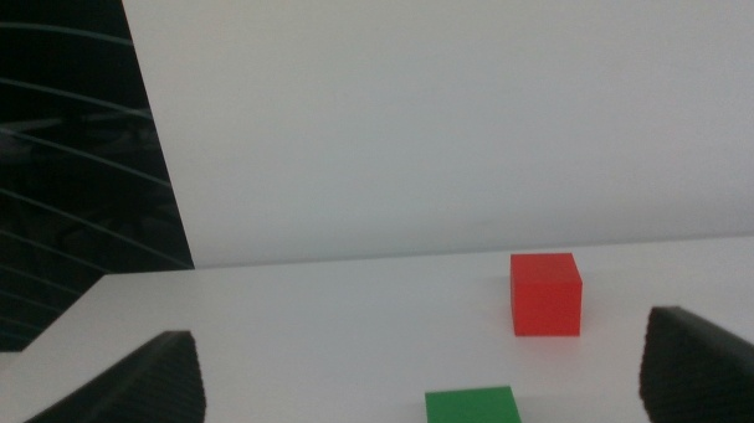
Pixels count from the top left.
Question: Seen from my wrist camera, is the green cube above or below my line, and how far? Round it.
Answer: Down by 14 cm.

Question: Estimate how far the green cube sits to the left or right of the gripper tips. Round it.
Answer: Right by 4 cm.

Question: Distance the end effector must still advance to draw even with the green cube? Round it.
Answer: 14 cm.

